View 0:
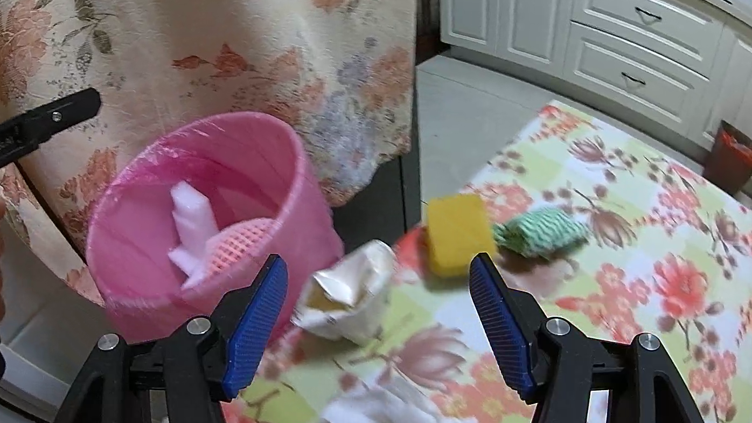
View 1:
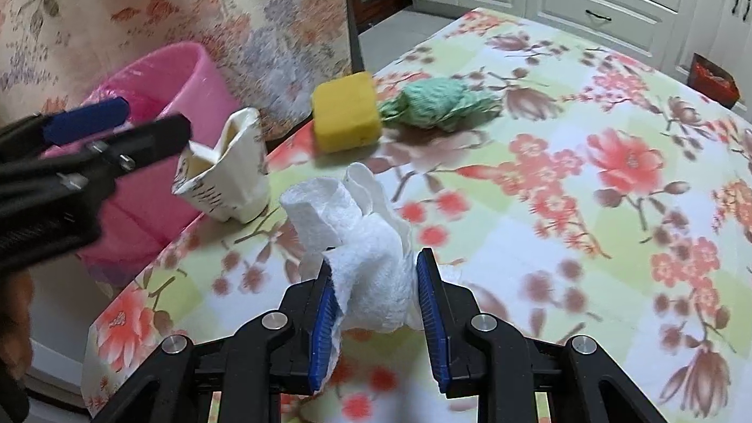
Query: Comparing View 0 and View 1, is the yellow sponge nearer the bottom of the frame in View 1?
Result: no
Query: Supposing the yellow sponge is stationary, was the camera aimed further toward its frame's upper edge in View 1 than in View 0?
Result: no
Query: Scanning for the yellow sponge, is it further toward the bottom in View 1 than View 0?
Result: no
